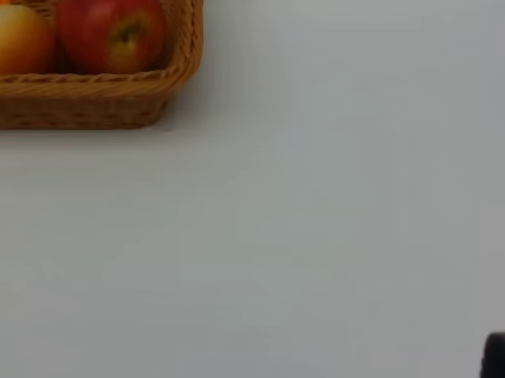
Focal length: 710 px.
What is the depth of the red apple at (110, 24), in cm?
53.9
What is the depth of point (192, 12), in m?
0.552
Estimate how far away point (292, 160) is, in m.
0.533
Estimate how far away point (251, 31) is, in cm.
64.9
